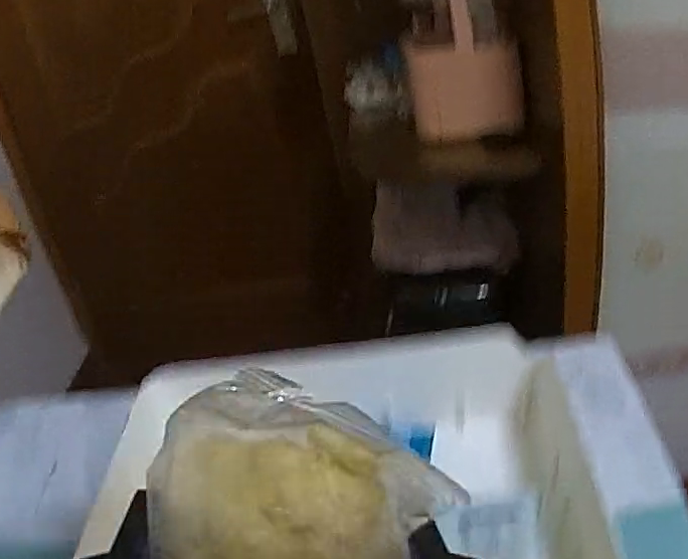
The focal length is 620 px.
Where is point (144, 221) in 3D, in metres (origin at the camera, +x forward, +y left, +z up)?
(1.559, 0.521, 0.159)

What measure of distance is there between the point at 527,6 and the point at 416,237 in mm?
523

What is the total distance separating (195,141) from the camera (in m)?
1.445

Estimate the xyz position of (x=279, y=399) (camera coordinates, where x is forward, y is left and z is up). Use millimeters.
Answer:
(121, 13, -24)

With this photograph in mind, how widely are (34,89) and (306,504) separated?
157.9 centimetres

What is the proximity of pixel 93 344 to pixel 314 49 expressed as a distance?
110.2 centimetres

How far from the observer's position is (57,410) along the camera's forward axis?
1.926 feet

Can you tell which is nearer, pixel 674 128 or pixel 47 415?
pixel 47 415

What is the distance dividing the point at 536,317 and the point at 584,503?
76.5cm

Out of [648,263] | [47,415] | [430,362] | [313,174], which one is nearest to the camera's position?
[430,362]

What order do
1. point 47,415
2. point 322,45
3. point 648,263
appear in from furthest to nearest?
1. point 322,45
2. point 648,263
3. point 47,415

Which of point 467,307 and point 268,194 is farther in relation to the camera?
point 268,194

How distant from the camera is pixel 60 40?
1.309 m

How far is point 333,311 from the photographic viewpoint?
1.685m

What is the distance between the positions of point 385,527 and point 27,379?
1.595m

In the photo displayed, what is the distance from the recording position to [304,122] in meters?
1.417

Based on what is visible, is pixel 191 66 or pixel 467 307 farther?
pixel 191 66

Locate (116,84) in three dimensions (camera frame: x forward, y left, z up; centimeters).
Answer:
(137.1, 53.7, 48.4)

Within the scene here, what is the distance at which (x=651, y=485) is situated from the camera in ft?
1.305

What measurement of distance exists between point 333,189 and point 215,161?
0.296m

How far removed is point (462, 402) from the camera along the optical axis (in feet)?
1.540

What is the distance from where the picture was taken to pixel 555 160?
80.8cm

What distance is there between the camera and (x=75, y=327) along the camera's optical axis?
170.3 cm
